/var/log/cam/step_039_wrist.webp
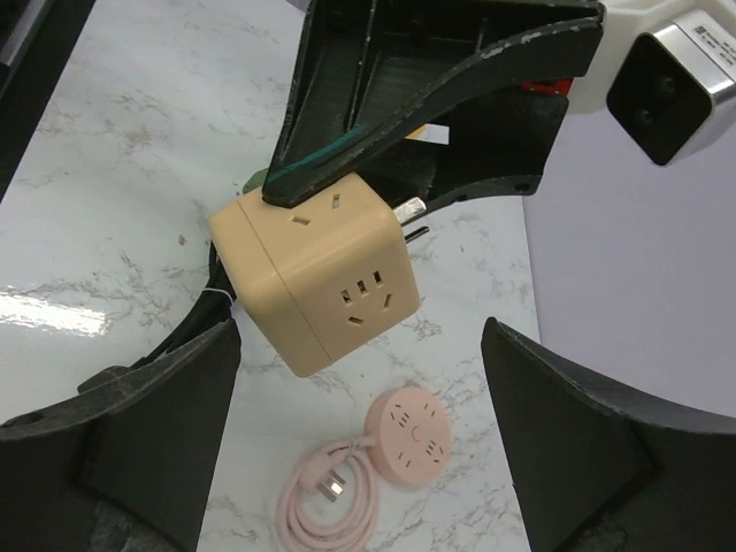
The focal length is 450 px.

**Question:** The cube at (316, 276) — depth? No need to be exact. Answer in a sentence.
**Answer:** The camera is 14cm from the cube at (316, 276).

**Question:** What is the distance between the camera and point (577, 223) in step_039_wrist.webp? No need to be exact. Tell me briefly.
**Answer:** Somewhere near 74cm.

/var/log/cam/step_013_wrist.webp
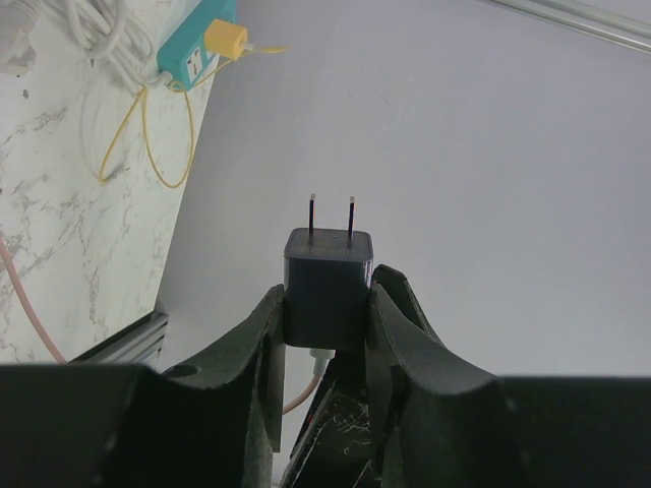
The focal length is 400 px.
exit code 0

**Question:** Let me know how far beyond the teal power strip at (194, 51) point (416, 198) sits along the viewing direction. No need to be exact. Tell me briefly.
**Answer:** 22cm.

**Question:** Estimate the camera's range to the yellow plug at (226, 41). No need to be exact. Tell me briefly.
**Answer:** Roughly 51cm.

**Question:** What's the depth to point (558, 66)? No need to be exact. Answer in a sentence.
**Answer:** It's about 66cm away.

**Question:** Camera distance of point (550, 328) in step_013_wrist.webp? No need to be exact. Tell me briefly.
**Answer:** Depth: 74cm.

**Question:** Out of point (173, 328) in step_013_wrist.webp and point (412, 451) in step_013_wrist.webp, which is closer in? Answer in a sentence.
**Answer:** Point (412, 451) in step_013_wrist.webp is nearer.

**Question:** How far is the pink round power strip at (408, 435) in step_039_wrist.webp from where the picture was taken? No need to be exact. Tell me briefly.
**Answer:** About 48cm.

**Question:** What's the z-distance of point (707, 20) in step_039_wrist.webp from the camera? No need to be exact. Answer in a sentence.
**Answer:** The depth is 16cm.

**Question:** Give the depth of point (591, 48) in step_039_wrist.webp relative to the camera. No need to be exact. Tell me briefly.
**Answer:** Around 15cm.

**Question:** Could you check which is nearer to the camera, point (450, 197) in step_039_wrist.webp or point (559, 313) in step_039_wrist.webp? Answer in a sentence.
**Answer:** Point (450, 197) in step_039_wrist.webp is in front.

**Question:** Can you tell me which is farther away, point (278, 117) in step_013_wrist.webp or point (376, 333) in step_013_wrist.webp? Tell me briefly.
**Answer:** point (278, 117) in step_013_wrist.webp

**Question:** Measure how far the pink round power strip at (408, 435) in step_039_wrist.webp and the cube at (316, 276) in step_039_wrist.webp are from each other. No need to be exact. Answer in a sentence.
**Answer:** It's about 38cm.

